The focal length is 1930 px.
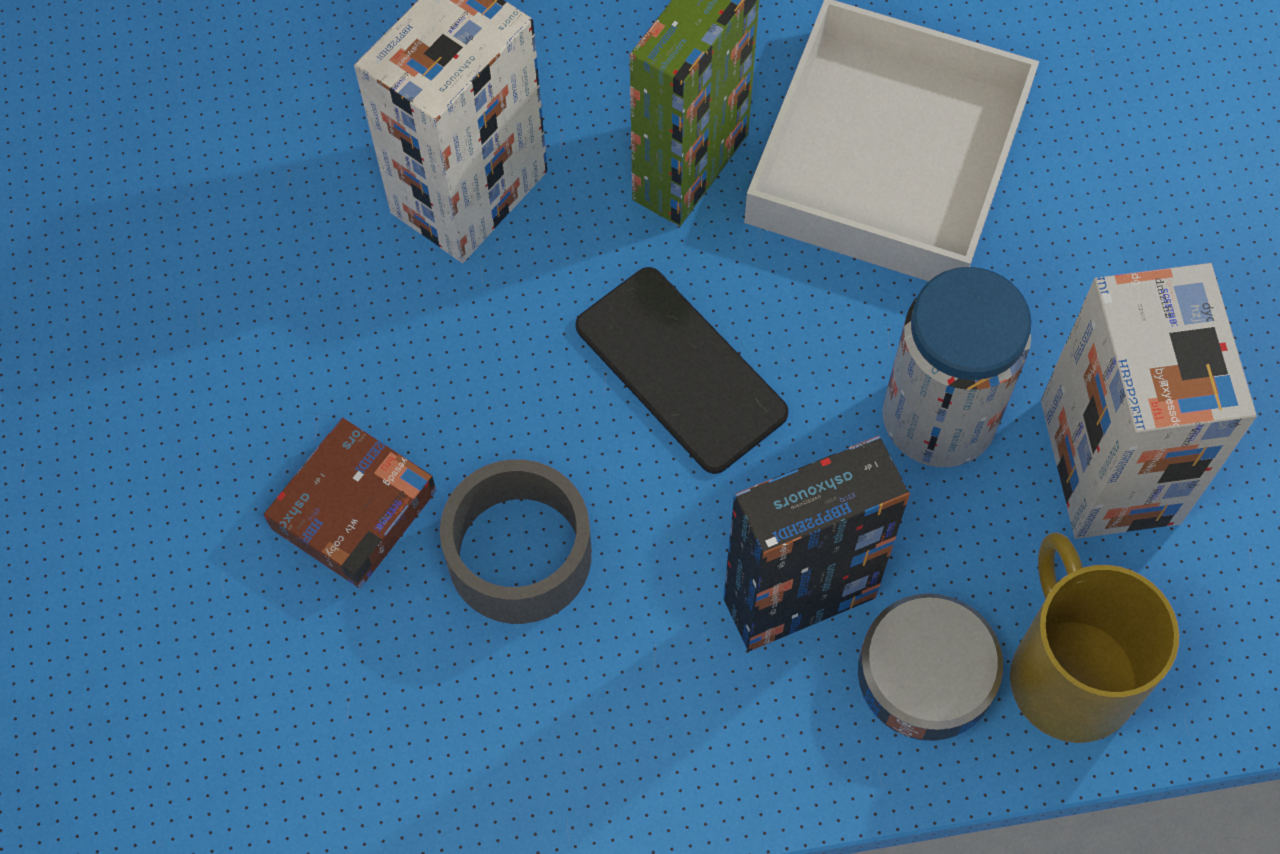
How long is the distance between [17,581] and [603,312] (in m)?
0.413

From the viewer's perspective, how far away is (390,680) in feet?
3.914

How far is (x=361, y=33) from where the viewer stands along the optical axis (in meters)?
1.386

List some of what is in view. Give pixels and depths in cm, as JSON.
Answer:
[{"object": "jar", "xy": [956, 366], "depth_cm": 111.7}, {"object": "box", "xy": [812, 542], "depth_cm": 105.3}]

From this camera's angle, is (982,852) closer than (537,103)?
No

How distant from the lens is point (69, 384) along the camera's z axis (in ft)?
4.184

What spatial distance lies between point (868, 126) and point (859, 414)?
219mm

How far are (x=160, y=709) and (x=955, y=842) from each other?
1.104 metres

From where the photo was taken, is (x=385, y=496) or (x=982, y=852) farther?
(x=982, y=852)

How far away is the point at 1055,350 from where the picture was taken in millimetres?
1281

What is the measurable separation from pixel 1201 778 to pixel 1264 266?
36.0 centimetres

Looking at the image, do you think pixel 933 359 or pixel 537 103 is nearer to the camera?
pixel 933 359

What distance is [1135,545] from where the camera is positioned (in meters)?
1.225

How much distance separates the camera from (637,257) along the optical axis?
4.301 ft

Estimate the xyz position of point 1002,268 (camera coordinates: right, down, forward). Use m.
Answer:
(0.245, -0.107, 1.306)

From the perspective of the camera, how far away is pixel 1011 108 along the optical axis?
1.353 metres

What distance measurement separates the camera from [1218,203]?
132.5cm

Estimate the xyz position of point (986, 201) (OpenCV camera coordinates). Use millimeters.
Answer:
(230, -150, 1281)
